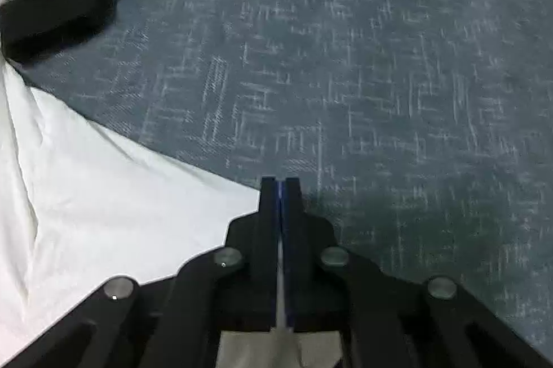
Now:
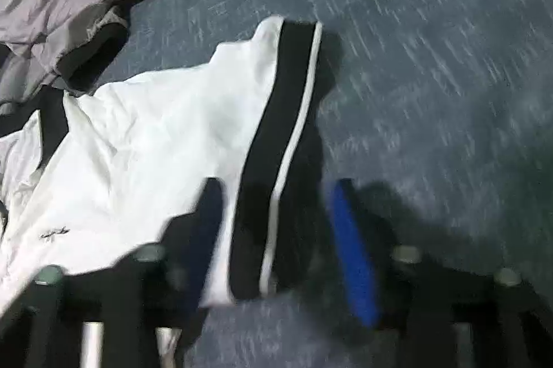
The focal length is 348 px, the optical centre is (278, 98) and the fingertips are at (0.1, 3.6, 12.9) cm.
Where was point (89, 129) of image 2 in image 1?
[9, 150]
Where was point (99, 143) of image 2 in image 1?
[16, 192]
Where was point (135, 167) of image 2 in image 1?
[59, 281]
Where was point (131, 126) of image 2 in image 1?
[71, 199]
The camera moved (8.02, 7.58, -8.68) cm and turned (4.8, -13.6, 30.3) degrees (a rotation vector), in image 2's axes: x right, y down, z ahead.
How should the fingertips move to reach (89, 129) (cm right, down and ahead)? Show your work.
Match in image 1: (9, 150)
Lens distortion: too large to triangulate
Depth ≈ 24.4 cm
Right of the camera ≈ -14.9 cm
Down from the camera ≈ 2.4 cm
From the fingertips = (right, down, depth) - fingertips = (-14.9, 2.4, 24.4) - (0.1, 3.6, 12.9) = (-15.0, -1.2, 11.5) cm
Between the fingers? no
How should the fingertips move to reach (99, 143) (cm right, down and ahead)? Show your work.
Match in image 1: (16, 192)
Lens distortion: too large to triangulate
Depth ≈ 22.9 cm
Right of the camera ≈ -13.1 cm
Down from the camera ≈ 3.3 cm
From the fingertips = (right, down, depth) - fingertips = (-13.1, 3.3, 22.9) - (0.1, 3.6, 12.9) = (-13.2, -0.3, 10.0) cm
Between the fingers? no
